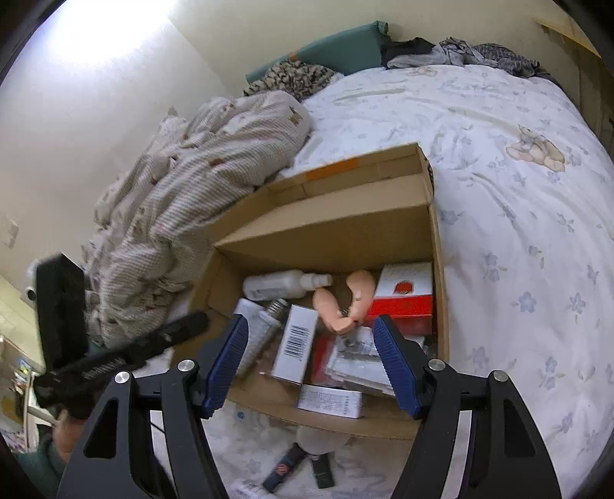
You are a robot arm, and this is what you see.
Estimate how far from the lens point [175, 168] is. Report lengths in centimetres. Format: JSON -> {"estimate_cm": 42.3}
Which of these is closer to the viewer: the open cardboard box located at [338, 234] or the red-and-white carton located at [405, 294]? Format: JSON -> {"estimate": "red-and-white carton"}
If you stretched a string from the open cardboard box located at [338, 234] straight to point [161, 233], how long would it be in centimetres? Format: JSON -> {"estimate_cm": 33.2}
